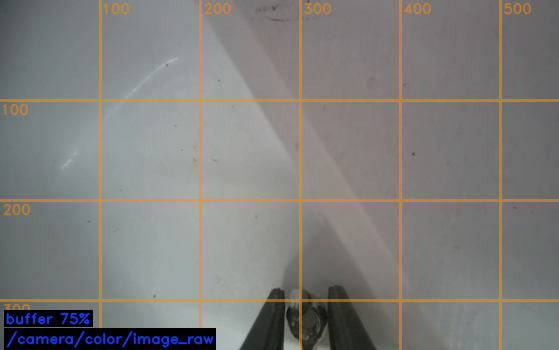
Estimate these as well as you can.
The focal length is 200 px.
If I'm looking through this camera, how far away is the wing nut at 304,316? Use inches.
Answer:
3.3 inches.
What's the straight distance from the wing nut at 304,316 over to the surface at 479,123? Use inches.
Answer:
4.3 inches.
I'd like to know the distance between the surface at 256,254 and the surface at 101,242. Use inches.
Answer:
3.6 inches.
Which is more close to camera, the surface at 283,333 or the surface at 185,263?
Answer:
The surface at 283,333.
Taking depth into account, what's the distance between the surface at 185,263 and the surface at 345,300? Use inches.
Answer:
3.2 inches.
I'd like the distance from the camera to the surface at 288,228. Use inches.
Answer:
3.8 inches.
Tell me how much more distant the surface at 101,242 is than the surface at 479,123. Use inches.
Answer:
1.1 inches.
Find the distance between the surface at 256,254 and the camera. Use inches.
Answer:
3.9 inches.
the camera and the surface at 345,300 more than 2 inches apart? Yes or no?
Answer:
Yes.
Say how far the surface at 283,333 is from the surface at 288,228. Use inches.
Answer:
1.6 inches.
